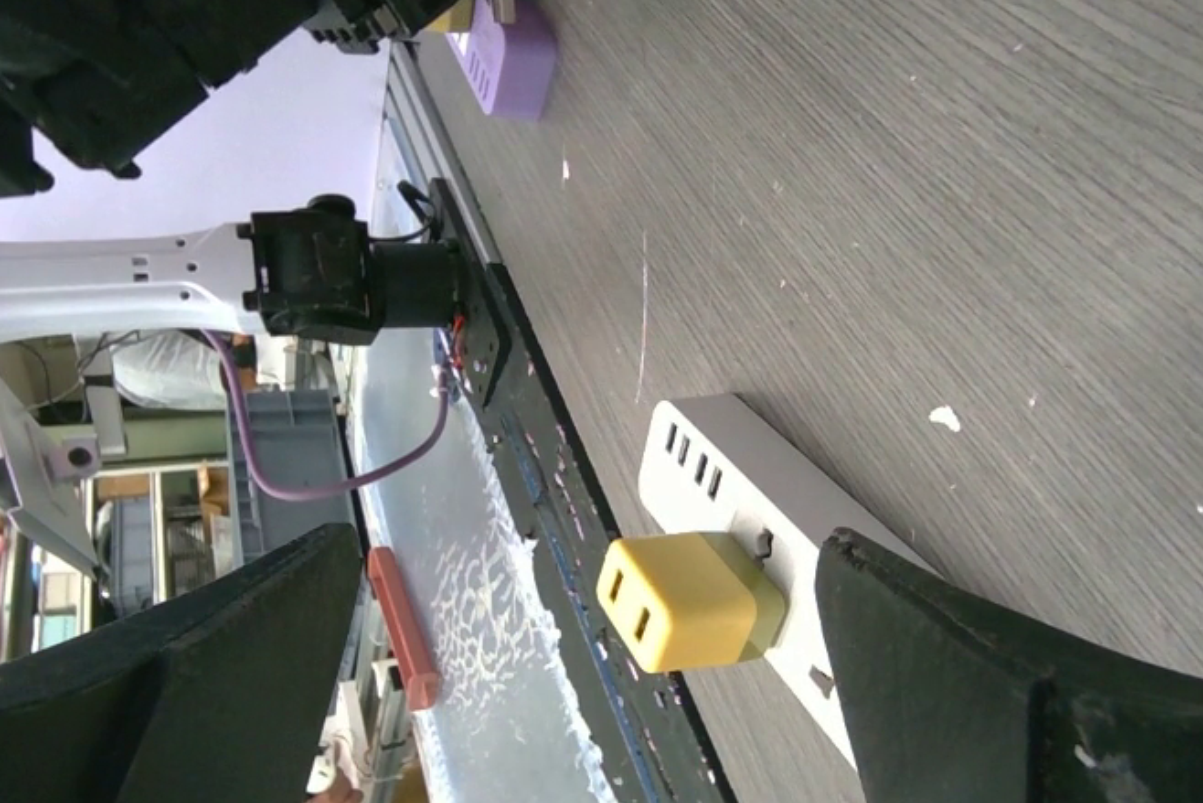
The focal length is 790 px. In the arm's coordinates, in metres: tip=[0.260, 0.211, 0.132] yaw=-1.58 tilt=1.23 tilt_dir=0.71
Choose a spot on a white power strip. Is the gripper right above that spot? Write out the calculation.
White power strip: pixel (728, 481)
Where the gripper would land: (1003, 496)
Error right in the image ≈ -0.082 m
Error up in the image ≈ -0.004 m
Image right, in the arm's axes = (cos(yaw), sin(yaw)) = (cos(-1.58), sin(-1.58)) = (-0.009, -1.000)
Image up, in the arm's axes = (-sin(yaw), cos(yaw)) = (1.000, -0.009)
Move = error right × image right + error up × image up = -0.082 × (-0.009, -1.000) + (-0.004) × (1.000, -0.009) = (-0.003, 0.082) m
Target = tip + move = (0.260, 0.211) + (-0.003, 0.082) = (0.257, 0.293) m
Distance to move = √((-0.003)² + 0.082²) = 0.082 m
Lined up (within 0.02 m)? 0.082 ≥ 0.02, so no
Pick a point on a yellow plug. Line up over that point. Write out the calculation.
Yellow plug: pixel (690, 600)
Where the gripper would land: (1003, 496)
Error right in the image ≈ -0.055 m
Error up in the image ≈ -0.034 m
Image right, in the arm's axes = (cos(yaw), sin(yaw)) = (cos(-1.58), sin(-1.58)) = (-0.009, -1.000)
Image up, in the arm's axes = (-sin(yaw), cos(yaw)) = (1.000, -0.009)
Move = error right × image right + error up × image up = -0.055 × (-0.009, -1.000) + (-0.034) × (1.000, -0.009) = (-0.034, 0.055) m
Target = tip + move = (0.260, 0.211) + (-0.034, 0.055) = (0.226, 0.266) m
Distance to move = √((-0.034)² + 0.055²) = 0.065 m
Lined up before moving (within 0.02 m)? 0.065 ≥ 0.02, so no
